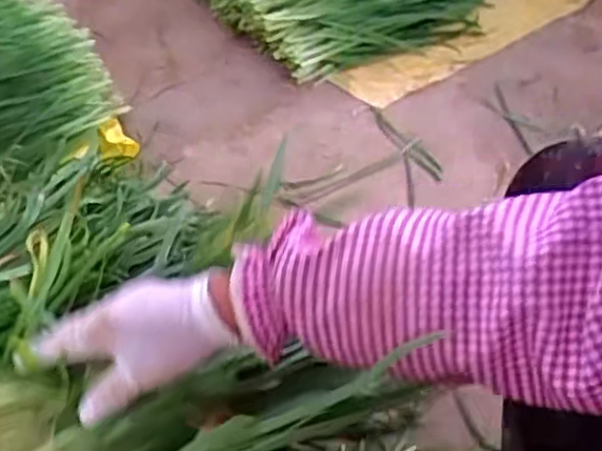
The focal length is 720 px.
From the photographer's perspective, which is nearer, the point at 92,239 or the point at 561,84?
the point at 92,239

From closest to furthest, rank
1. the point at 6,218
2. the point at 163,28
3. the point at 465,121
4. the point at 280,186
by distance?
the point at 6,218 → the point at 280,186 → the point at 465,121 → the point at 163,28

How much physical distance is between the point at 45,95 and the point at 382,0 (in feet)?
1.954

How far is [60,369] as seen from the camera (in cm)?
47.0

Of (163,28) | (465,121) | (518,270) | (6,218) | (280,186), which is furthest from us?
(163,28)

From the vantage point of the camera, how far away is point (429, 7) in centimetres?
129.2

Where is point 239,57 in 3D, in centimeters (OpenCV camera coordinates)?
(-10.5, -28.5, 120.7)

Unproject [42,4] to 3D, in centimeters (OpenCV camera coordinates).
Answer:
(-42.4, -36.3, 113.2)

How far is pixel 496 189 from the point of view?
105.1 centimetres

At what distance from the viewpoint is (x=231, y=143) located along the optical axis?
3.498ft

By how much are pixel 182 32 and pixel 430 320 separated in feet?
3.204

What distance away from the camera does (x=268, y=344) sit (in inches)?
17.41

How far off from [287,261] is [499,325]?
0.121 m

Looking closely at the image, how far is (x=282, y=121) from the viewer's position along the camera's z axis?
1.103m

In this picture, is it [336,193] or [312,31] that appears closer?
[336,193]

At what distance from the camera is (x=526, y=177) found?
20.91 inches

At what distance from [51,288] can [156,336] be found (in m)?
0.154

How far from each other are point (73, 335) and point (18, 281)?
10.6cm

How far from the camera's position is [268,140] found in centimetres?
106.8

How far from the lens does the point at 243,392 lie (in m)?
0.522

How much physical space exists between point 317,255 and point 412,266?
0.055 meters

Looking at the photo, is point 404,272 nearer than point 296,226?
Yes

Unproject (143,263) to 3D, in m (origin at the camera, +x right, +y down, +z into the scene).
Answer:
(-0.138, 0.033, 0.619)
